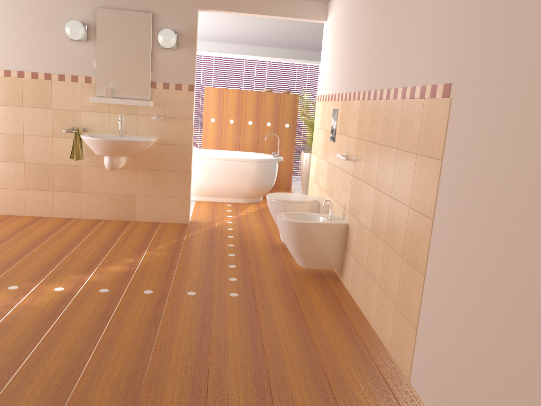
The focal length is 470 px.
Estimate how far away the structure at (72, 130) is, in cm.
438.4
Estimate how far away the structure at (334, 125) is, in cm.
401.3
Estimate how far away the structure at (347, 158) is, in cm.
346.3
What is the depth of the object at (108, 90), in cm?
442.8
